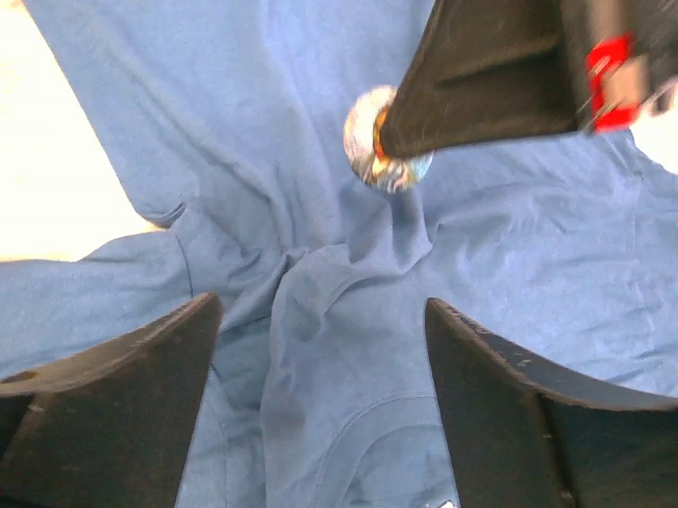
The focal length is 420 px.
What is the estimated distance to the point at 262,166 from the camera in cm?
25.2

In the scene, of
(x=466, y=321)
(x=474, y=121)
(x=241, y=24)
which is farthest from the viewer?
(x=241, y=24)

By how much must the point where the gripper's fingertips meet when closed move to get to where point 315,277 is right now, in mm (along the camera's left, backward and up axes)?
(5, -61, 7)

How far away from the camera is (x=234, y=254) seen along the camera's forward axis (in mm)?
237

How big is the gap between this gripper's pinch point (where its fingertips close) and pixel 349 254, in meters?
0.067

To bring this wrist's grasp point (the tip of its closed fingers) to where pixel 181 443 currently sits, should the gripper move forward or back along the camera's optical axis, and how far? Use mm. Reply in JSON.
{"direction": "back", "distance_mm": 34}

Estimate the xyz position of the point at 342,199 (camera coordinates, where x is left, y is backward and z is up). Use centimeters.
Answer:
(-0.3, -27.5, 3.8)

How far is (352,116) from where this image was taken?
0.600ft

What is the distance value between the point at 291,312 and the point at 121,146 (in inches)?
5.68

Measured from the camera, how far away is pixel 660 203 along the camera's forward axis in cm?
37.7

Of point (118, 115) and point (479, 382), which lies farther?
point (118, 115)

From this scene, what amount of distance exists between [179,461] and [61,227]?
0.177 m

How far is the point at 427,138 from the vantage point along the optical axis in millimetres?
158

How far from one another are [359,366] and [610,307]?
225 millimetres

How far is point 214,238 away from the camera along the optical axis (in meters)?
0.228

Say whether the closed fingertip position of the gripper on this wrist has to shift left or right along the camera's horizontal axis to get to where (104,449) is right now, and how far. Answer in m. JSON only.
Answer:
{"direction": "left", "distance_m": 0.038}

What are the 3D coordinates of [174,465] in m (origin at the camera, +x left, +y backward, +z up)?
(0.044, -0.110, -0.056)

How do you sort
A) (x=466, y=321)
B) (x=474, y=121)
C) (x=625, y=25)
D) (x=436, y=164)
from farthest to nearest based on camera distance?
(x=436, y=164)
(x=474, y=121)
(x=466, y=321)
(x=625, y=25)

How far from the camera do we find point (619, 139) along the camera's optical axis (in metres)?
0.373

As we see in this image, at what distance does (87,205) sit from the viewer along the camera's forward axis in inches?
9.30

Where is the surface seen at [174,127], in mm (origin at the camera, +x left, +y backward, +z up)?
(101, -254, 80)

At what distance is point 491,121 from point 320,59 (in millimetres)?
194

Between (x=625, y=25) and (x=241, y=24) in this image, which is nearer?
(x=625, y=25)

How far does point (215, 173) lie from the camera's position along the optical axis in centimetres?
25.9

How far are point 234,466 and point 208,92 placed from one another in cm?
22.7

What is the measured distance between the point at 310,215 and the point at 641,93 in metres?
0.181

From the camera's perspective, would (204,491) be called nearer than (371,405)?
Yes
